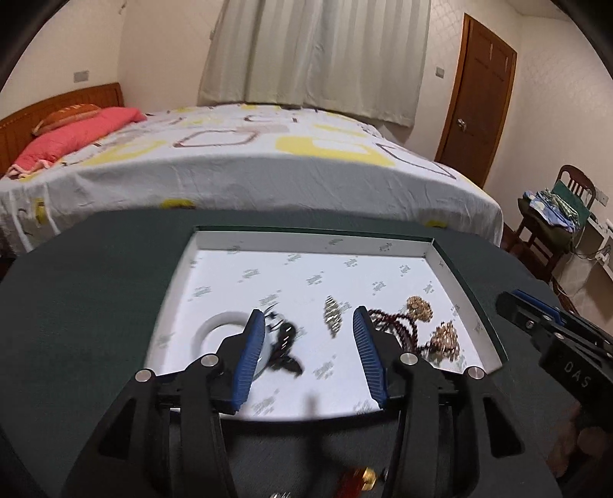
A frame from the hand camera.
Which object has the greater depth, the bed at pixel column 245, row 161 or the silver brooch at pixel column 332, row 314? It's the bed.
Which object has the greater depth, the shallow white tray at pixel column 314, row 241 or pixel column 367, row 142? It's pixel column 367, row 142.
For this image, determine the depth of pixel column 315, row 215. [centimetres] Estimated at 43.1 cm.
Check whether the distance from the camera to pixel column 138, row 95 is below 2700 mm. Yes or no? yes
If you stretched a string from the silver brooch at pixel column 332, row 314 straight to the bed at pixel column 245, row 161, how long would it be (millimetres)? The distance is about 327 mm.
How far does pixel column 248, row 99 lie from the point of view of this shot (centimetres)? Estimated at 137.8 cm.
